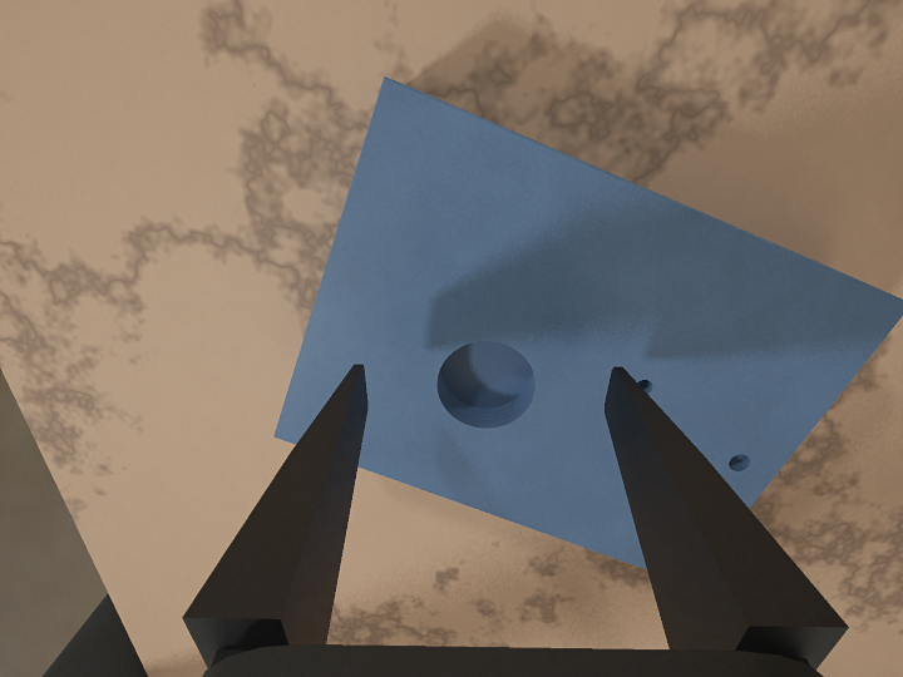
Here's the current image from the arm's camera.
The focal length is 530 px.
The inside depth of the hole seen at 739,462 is 0.5 centimeters.
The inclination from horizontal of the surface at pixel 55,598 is 90°.
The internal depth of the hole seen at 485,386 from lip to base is 1.5 centimeters.
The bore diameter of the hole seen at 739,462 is 0.8 centimeters.
